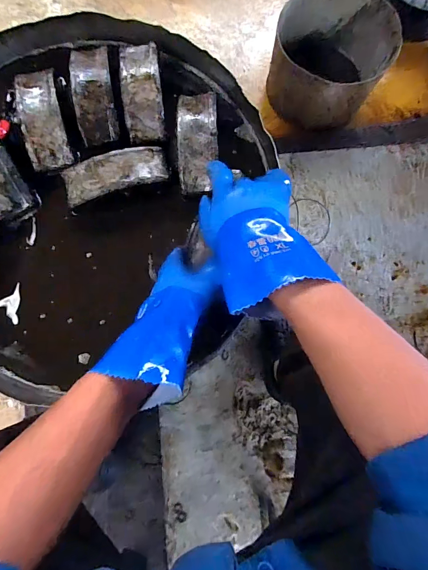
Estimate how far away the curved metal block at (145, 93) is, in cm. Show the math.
Edge pixels: (137, 46), (147, 143)
Real span ≈ 15.3 cm
Apparent span = √((147 - 137)² + (143 - 46)²) = 98 px
Focal length ≈ 330 px
Distance from the camera = focal length · real span / apparent span = 330 · 15.3 / 98 = 51.5 cm
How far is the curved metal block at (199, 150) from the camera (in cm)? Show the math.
Edge pixels: (195, 95), (198, 194)
Real span ≈ 14.9 cm
Apparent span = √((198 - 195)² + (194 - 95)²) = 99 px
Distance from the camera = focal length · real span / apparent span = 330 · 14.9 / 99 = 49.7 cm
